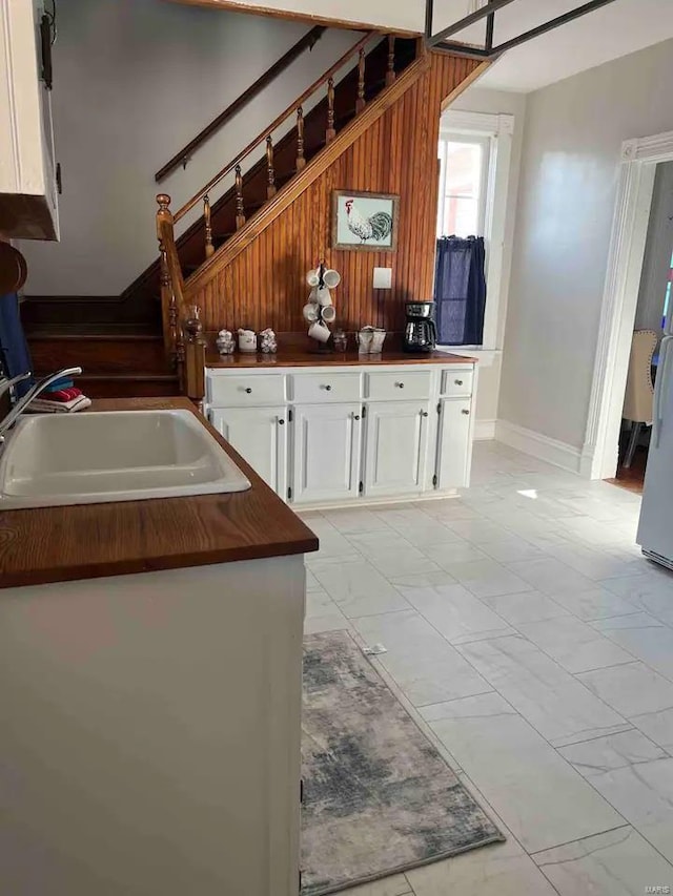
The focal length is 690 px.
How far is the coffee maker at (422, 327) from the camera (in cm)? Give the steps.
Opposite edges: (420, 301), (419, 352)
Physical size: about 32.7 cm
Size in the image = sqrt((420 - 419)^2 + (352 - 301)^2) = 51 px
Distance = focal length * physical size / size in the image = 690 * 32.7 / 51 = 442.4 cm
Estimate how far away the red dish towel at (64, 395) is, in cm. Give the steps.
Opposite edges: (49, 399), (82, 392)
Physical size: about 10.3 cm
Size in the image = sqrt((82 - 49)^2 + (399 - 392)^2) = 34 px
Distance = focal length * physical size / size in the image = 690 * 10.3 / 34 = 209.0 cm
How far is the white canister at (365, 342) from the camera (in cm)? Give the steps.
Opposite edges: (366, 326), (363, 355)
Physical size: about 18.6 cm
Size in the image = sqrt((366 - 363)^2 + (355 - 326)^2) = 29 px
Distance = focal length * physical size / size in the image = 690 * 18.6 / 29 = 442.6 cm
